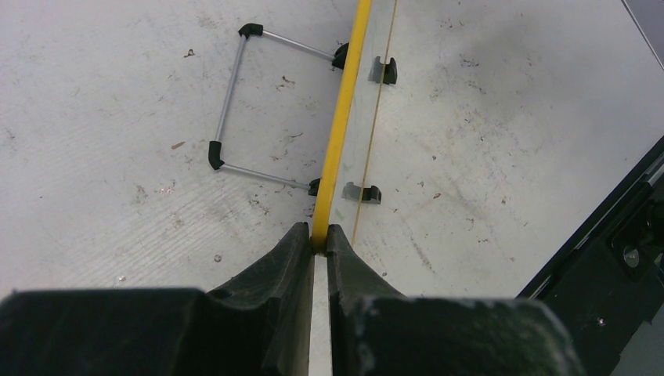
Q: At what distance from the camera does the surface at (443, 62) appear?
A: around 41.9 cm
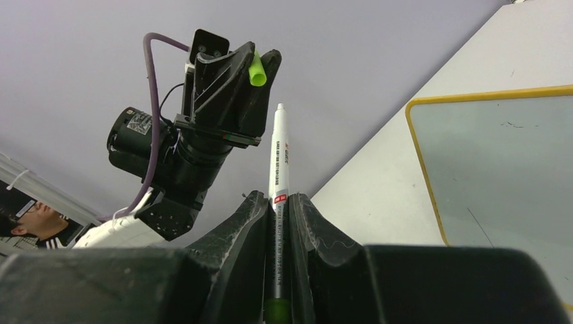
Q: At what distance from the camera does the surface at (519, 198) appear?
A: around 25.5 cm
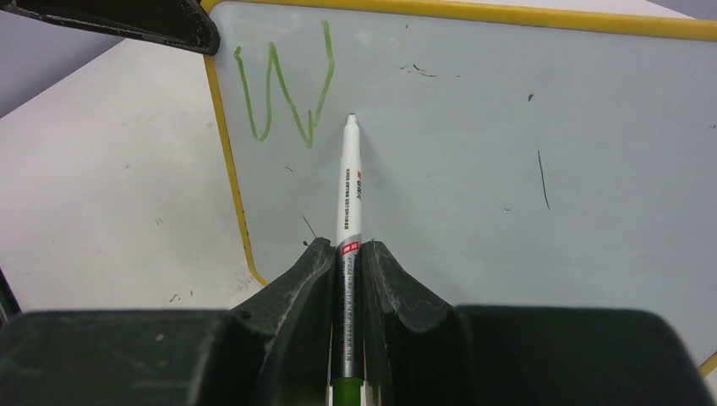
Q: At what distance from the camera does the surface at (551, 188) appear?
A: around 17.4 cm
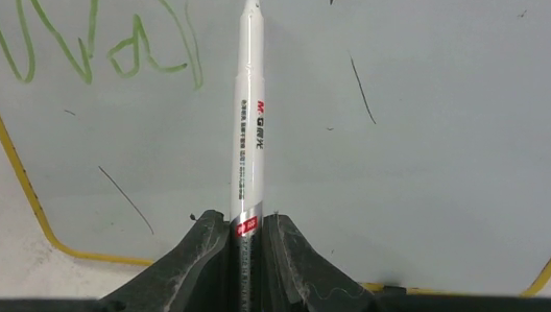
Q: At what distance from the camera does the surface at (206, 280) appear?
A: around 8.6 cm
